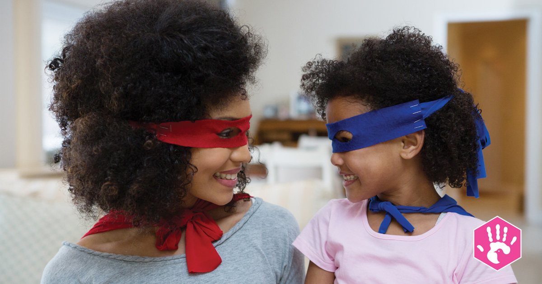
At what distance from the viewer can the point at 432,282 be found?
996 mm

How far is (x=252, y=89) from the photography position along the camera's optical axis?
120cm

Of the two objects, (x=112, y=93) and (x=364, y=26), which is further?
(x=364, y=26)

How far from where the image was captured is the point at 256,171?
3.08 meters

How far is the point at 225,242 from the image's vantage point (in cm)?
119

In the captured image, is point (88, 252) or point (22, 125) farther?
point (22, 125)

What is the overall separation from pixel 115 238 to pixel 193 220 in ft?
0.73

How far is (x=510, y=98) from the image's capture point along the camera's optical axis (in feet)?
26.3

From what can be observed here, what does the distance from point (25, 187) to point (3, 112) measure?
2425 mm

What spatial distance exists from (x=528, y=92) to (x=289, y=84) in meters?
3.87

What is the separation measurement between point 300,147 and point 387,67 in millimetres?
4596

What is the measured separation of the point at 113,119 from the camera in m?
1.01

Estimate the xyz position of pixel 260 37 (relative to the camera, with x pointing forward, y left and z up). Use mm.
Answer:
(1211, 30, 302)

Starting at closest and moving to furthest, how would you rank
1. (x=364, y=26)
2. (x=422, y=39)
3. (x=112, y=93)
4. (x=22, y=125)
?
(x=112, y=93) → (x=422, y=39) → (x=22, y=125) → (x=364, y=26)

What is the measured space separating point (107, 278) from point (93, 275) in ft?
0.12

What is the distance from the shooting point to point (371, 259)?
108 centimetres

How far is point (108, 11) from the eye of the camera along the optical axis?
1073 millimetres

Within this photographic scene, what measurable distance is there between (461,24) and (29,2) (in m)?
7.75

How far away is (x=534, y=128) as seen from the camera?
229 inches

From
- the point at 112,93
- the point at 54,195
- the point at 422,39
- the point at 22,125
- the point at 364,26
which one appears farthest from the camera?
the point at 364,26

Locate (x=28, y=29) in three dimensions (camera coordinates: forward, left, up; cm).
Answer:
(415, 242, 112)

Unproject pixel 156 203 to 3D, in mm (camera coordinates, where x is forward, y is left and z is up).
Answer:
(1053, 289, -156)

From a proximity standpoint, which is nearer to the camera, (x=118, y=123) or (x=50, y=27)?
(x=118, y=123)
